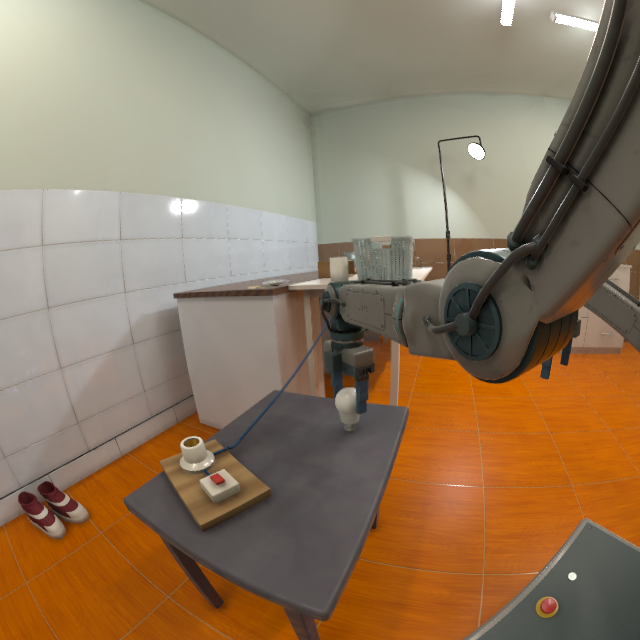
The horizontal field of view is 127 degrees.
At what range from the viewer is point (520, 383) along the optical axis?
1.568m

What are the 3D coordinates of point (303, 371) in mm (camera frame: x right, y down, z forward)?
(-76, 237, 1317)

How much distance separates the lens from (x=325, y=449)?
1.742ft

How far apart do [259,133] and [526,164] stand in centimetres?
251.9

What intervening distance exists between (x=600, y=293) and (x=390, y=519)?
86.7 centimetres

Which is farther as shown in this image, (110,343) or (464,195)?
(464,195)

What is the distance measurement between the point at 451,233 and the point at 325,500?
2.724 meters

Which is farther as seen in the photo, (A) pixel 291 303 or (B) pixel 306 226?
(B) pixel 306 226

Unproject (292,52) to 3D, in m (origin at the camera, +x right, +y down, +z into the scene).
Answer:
(-0.221, -2.150, 1.612)

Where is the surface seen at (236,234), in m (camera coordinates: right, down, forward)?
(-0.579, -0.593, 1.890)

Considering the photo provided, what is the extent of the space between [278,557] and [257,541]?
0.137ft

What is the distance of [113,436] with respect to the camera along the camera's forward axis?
1.054 m

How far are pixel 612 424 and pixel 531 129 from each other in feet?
8.933

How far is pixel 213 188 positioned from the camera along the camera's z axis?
5.376ft

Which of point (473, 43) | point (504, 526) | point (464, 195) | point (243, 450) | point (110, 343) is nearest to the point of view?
point (243, 450)

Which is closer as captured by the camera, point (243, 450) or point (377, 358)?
point (243, 450)

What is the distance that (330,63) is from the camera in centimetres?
179.8

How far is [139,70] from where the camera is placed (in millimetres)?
930

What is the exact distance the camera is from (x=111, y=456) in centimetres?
101.6

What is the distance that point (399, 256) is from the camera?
97.4cm

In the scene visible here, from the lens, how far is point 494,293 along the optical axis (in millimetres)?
161

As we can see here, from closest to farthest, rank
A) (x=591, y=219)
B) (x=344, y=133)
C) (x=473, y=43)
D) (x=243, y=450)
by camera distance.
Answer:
(x=591, y=219) → (x=243, y=450) → (x=473, y=43) → (x=344, y=133)

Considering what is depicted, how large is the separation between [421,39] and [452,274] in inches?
99.52
